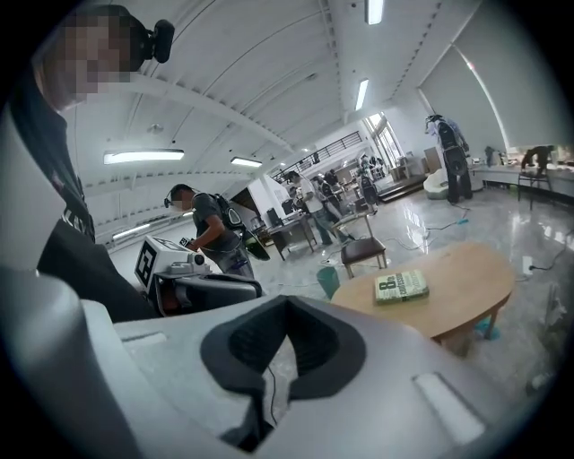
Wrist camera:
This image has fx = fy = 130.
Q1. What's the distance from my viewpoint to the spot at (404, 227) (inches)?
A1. 72.8 inches

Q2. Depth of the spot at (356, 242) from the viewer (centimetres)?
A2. 135.2 centimetres

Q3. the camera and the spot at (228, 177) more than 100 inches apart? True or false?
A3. true

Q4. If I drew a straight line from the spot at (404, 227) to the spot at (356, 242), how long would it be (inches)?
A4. 52.4 inches

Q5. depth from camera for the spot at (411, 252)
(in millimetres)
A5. 1313 millimetres

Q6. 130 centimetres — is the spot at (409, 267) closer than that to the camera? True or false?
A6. true

